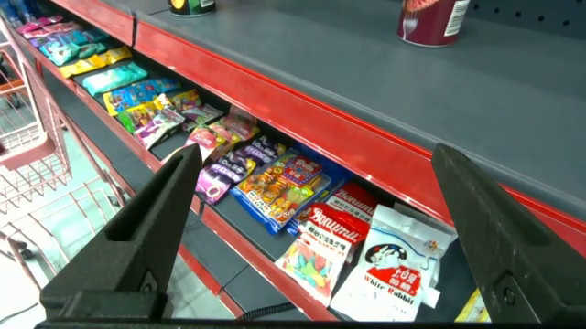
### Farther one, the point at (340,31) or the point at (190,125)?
the point at (190,125)

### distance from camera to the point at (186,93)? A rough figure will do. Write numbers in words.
one hundred six centimetres

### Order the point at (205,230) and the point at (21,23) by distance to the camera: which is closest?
the point at (205,230)

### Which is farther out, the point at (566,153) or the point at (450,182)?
the point at (566,153)

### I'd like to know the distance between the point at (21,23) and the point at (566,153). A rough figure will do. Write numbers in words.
two hundred eighteen centimetres

